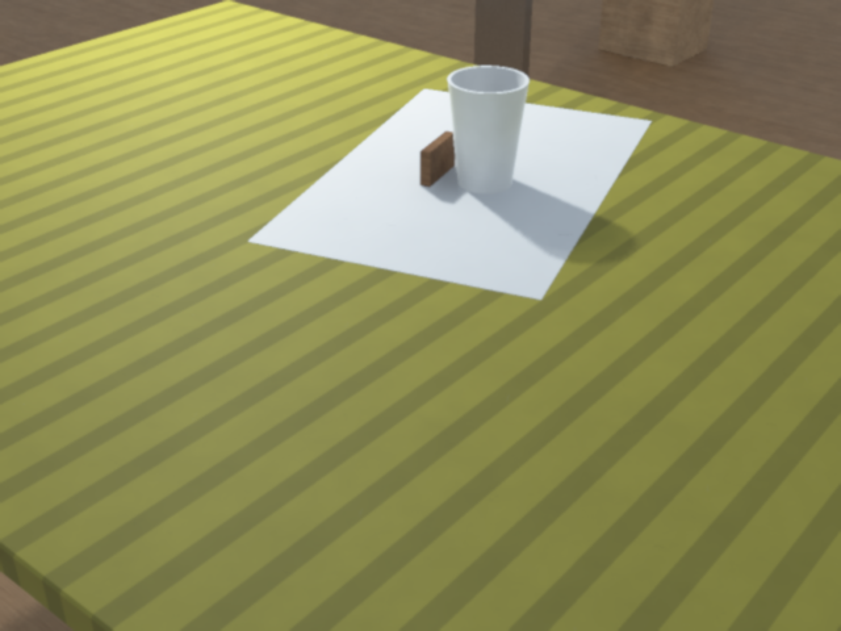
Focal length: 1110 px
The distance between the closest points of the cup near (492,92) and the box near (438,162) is 13 mm.
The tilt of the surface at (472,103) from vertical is 6°.
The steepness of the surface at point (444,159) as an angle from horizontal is 90°.
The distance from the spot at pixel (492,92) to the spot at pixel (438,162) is 111 mm.
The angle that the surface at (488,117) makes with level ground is 84°.
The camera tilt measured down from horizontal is 31°.
